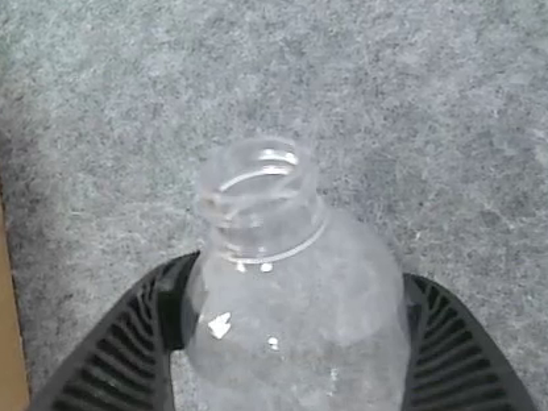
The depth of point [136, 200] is 249 mm.
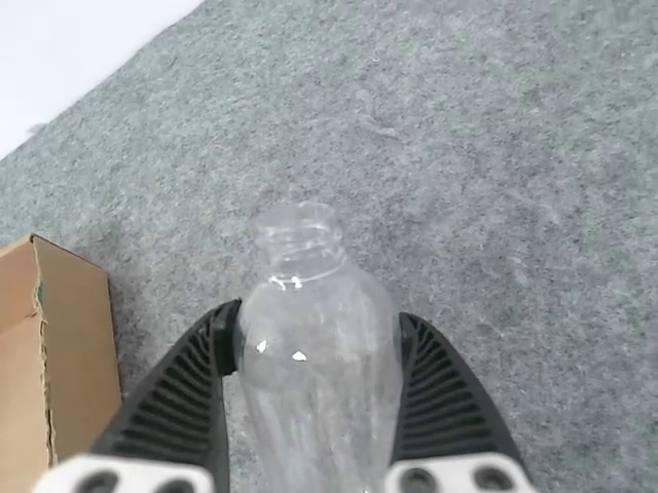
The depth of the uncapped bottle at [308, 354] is 134 mm.
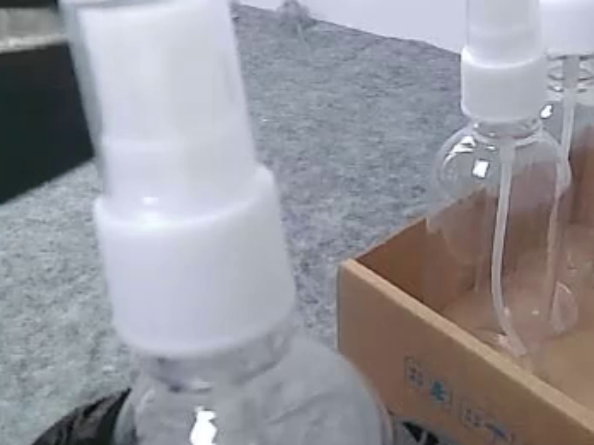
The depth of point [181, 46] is 90 mm.
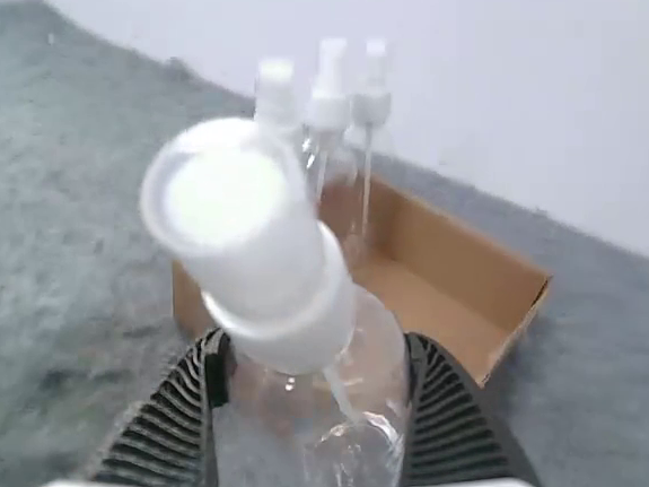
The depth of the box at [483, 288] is 334 mm.
